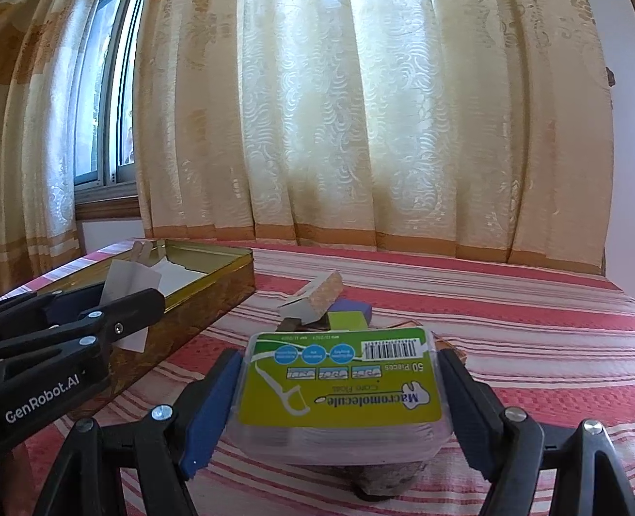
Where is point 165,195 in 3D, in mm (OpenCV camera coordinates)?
(-359, -150, 627)

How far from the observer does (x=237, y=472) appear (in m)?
0.134

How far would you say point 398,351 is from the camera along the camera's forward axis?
0.106m

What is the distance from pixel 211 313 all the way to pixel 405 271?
0.964 ft

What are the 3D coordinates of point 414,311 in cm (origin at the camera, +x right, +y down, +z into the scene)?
(11.1, 6.1, 32.6)

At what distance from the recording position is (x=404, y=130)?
467mm

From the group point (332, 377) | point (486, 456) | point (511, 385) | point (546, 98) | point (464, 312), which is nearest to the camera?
point (486, 456)

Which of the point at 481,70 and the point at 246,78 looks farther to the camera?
the point at 246,78

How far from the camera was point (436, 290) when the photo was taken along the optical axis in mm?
381

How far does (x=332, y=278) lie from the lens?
0.321 meters

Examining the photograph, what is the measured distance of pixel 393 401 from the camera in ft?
0.292

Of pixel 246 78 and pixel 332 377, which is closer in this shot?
pixel 332 377

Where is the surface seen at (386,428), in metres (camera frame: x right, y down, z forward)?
(0.021, 0.054, 0.082)

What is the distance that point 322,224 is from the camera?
0.569m

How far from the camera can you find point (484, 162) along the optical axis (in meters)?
0.449

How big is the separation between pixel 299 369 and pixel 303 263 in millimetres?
389

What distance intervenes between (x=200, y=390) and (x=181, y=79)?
2.198ft

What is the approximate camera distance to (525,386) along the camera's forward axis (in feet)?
0.610

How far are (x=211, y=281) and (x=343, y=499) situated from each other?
23.6 cm

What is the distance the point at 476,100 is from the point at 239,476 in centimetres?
58.8

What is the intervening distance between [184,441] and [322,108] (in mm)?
529

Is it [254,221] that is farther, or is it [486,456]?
[254,221]

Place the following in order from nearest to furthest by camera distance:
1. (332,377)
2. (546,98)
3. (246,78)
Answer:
(332,377) → (546,98) → (246,78)
